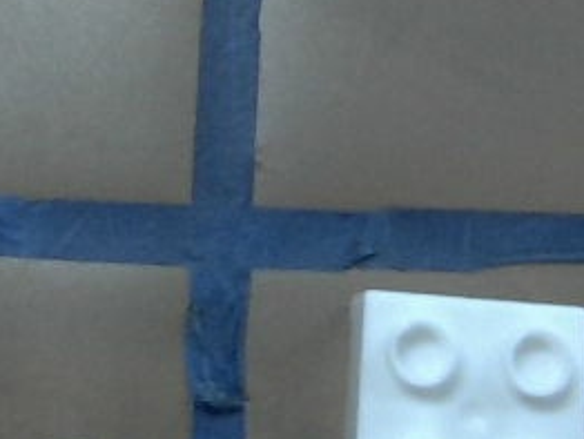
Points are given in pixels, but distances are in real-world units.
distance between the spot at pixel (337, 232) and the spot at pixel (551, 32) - 5.1 cm
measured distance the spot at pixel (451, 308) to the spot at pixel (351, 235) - 2.7 cm
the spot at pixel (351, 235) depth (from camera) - 17.1 cm
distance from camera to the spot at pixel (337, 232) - 17.1 cm
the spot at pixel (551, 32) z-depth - 17.5 cm
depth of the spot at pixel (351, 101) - 17.4 cm
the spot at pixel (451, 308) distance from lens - 14.9 cm
